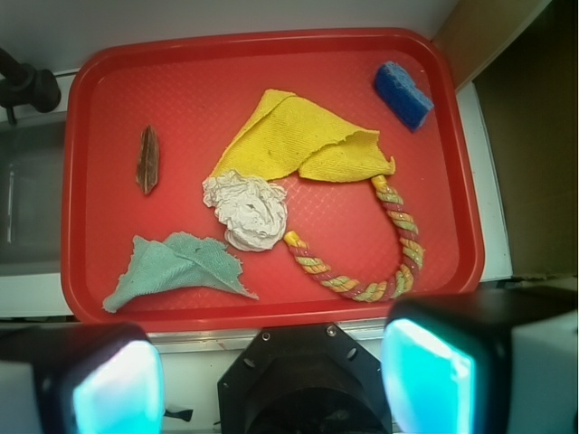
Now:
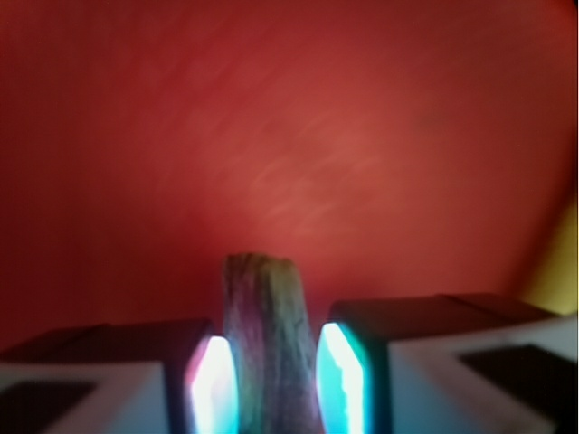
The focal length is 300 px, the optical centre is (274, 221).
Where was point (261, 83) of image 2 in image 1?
[162, 95]
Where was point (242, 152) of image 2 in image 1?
[157, 112]
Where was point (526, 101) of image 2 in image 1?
[245, 88]
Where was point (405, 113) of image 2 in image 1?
[202, 98]
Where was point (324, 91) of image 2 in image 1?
[179, 95]
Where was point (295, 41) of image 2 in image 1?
[171, 83]
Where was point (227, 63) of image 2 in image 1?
[154, 91]
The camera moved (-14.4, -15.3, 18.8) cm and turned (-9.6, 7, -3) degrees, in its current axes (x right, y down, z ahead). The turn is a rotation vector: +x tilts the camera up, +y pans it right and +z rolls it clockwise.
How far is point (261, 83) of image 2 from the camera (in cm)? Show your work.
In image 1: (162, 95)
Lens distortion: small
Without the rotation = (162, 95) rotated by (9.6, -7, 3) degrees = (114, 13)
Shift in x = 114 - 261 = -147 px
Pixels from centre = 114 - 274 = -160 px
Depth = (focal length * move right - pixels from centre * move ahead) / shift = (300 * (-14.4) - (-160) * 18.8) / (-147) = (-4320 - (-3008)) / (-147) = -1312 / (-147) = 8.9 cm
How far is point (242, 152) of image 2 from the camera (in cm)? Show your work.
In image 1: (157, 112)
Lens distortion: small
Without the rotation = (157, 112) rotated by (9.6, -7, 3) degrees = (108, 34)
Shift in x = 108 - 242 = -134 px
Pixels from centre = 108 - 274 = -166 px
Depth = (focal length * move right - pixels from centre * move ahead) / shift = (300 * (-14.4) - (-166) * 18.8) / (-134) = (-4320 - (-3120.8)) / (-134) = -1199.2 / (-134) = 8.9 cm
